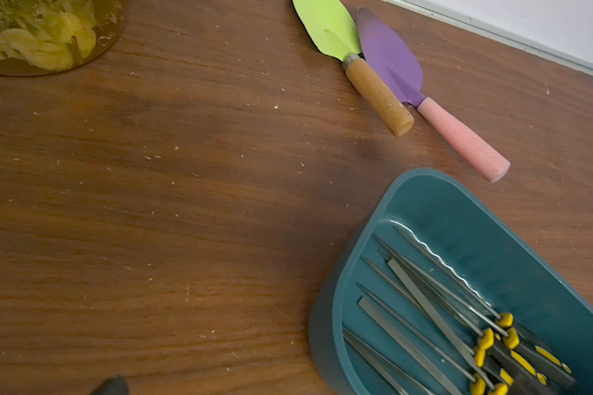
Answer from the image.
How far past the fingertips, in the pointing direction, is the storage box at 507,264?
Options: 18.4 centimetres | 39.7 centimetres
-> 18.4 centimetres
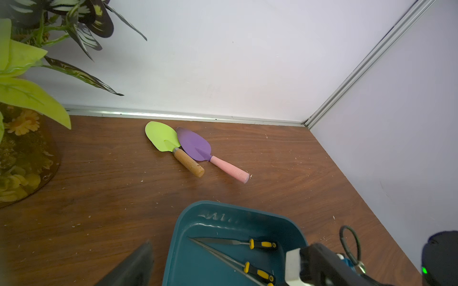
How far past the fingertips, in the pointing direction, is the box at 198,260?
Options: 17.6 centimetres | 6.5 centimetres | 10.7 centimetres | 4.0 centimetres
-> 10.7 centimetres
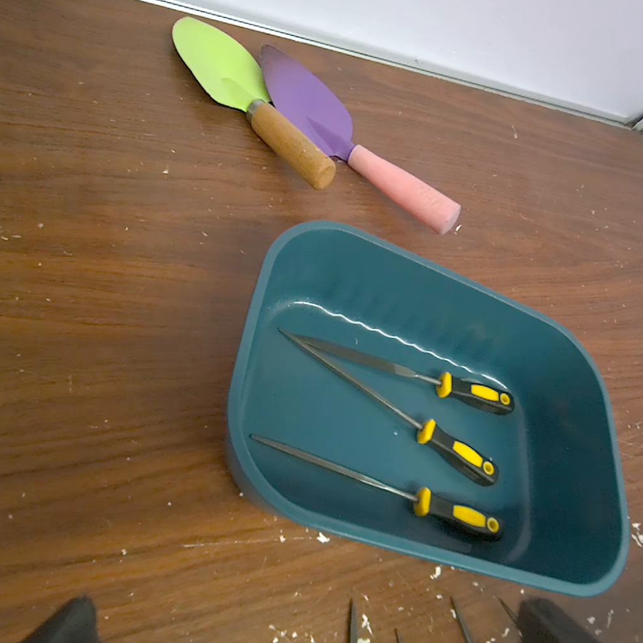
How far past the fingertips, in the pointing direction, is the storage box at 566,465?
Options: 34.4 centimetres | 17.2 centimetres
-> 17.2 centimetres
